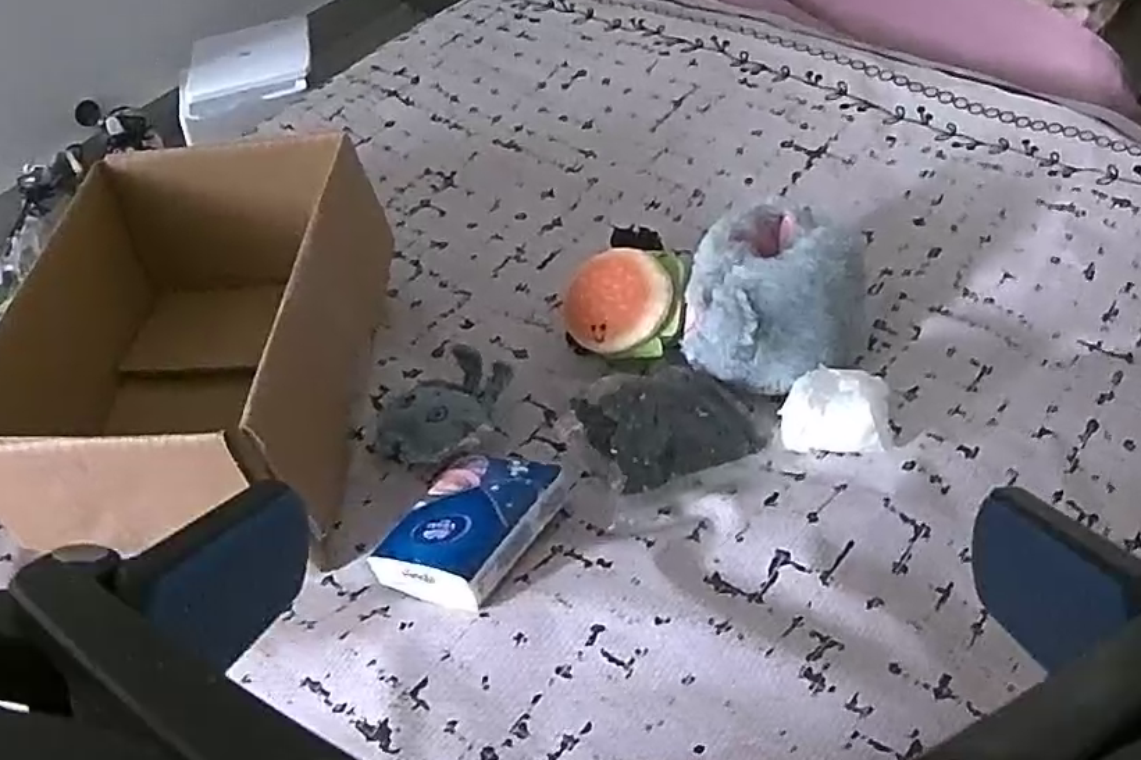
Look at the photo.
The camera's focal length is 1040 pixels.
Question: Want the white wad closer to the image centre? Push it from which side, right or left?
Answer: right

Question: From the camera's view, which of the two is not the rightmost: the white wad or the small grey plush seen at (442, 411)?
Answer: the small grey plush

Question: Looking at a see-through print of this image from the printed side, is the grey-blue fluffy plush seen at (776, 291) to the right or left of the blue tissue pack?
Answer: right

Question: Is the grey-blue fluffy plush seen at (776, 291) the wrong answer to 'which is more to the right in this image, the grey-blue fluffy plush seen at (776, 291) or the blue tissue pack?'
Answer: no

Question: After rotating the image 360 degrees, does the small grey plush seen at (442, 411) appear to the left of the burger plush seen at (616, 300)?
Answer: yes

